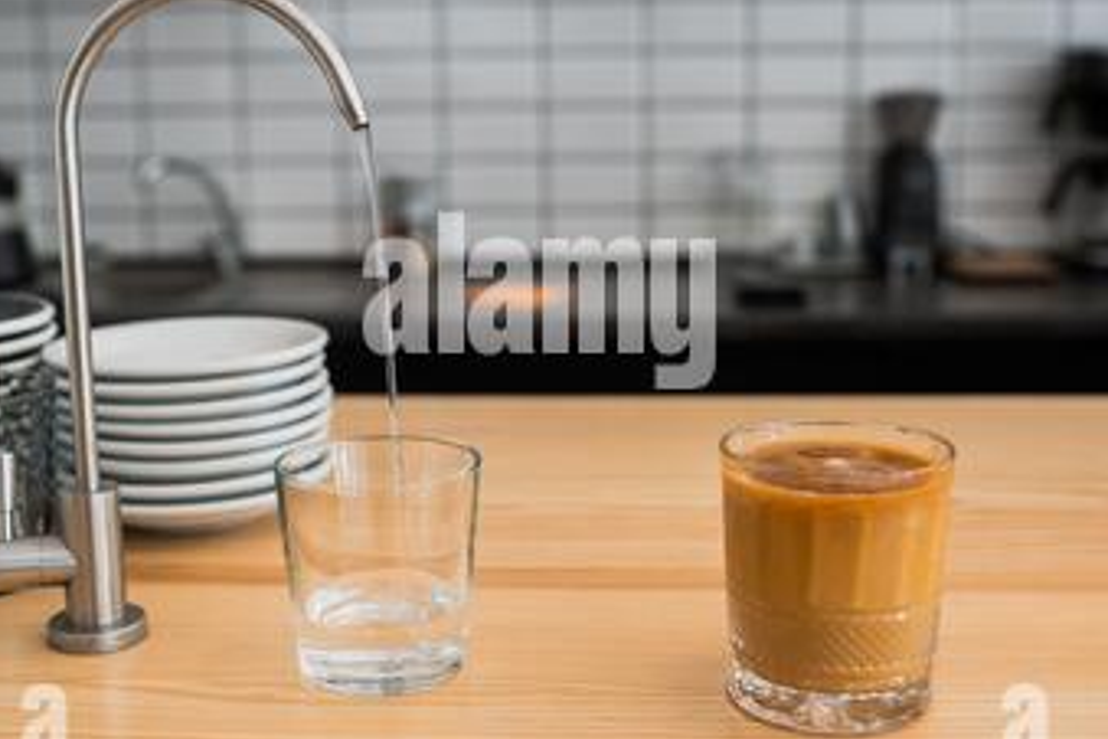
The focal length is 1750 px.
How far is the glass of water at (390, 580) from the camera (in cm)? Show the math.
Opposite edges: (379, 434), (377, 696)
True size ≈ 14.3 cm
Size in pixels = √((379 − 377)² + (696 − 434)²) = 262 px
Depth = focal length × true size ÷ size in pixels = 1750 × 14.3 ÷ 262 = 95.5 cm
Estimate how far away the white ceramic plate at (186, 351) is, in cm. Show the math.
Opposite edges: (45, 355), (327, 339)
True size ≈ 21.7 cm
Size in pixels = √((327 − 45)² + (355 − 339)²) = 282 px
Depth = focal length × true size ÷ size in pixels = 1750 × 21.7 ÷ 282 = 134.7 cm
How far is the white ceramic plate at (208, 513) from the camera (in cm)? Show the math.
Opposite edges: (121, 515), (274, 512)
True size ≈ 10.3 cm
Size in pixels = √((274 − 121)² + (515 − 512)²) = 153 px
Depth = focal length × true size ÷ size in pixels = 1750 × 10.3 ÷ 153 = 117.8 cm
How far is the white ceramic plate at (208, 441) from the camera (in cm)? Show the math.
Opposite edges: (56, 441), (328, 426)
True size ≈ 18.2 cm
Size in pixels = √((328 − 56)² + (441 − 426)²) = 272 px
Depth = focal length × true size ÷ size in pixels = 1750 × 18.2 ÷ 272 = 117.1 cm
